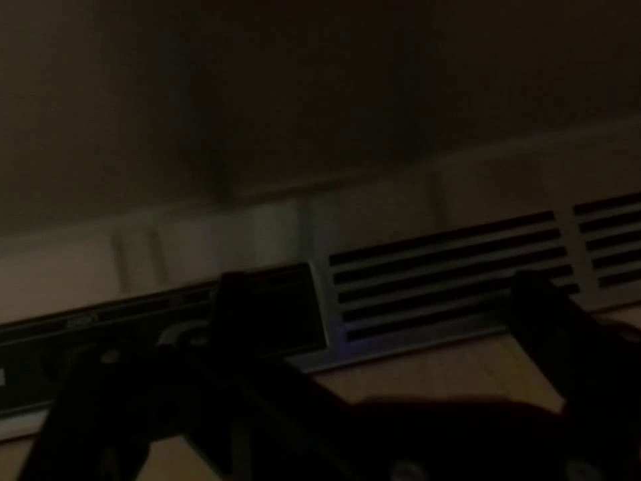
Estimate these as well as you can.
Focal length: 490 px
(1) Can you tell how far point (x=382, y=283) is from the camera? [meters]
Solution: roughly 0.169m
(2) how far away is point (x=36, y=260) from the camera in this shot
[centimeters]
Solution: roughly 16.1cm
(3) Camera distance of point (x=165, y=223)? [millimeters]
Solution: roughly 166mm
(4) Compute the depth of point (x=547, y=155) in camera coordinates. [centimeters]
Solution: roughly 18.1cm
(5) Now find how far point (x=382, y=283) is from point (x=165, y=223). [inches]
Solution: roughly 3.1in
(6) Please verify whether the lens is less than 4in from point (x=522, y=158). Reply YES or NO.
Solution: NO
